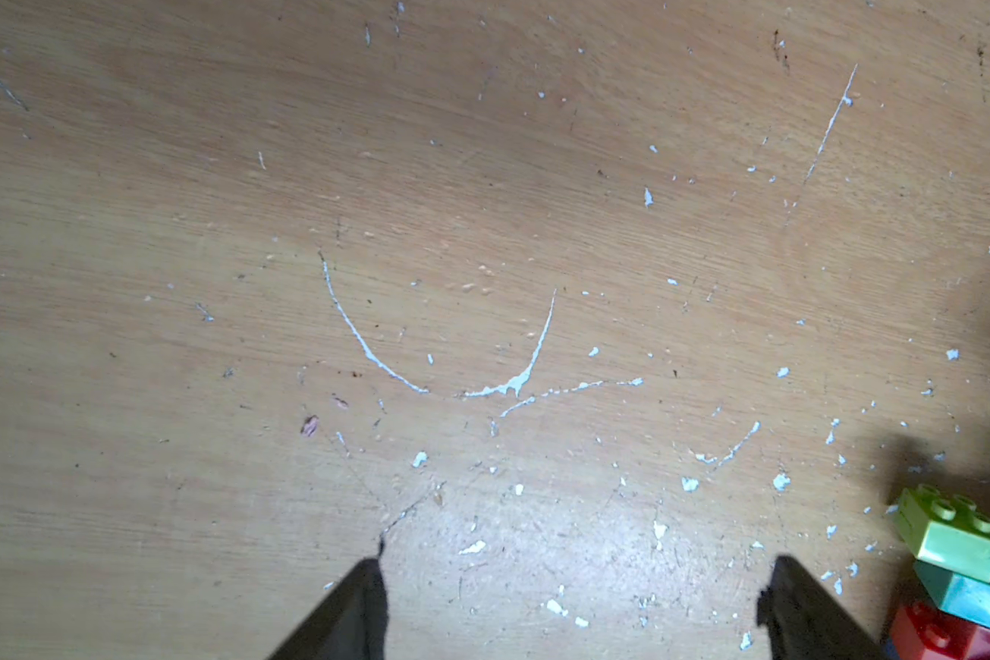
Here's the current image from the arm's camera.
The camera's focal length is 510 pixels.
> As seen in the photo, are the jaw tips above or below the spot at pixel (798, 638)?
Above.
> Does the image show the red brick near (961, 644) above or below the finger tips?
Below.
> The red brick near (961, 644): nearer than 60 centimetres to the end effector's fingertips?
Yes.
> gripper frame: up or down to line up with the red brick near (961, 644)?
Down.
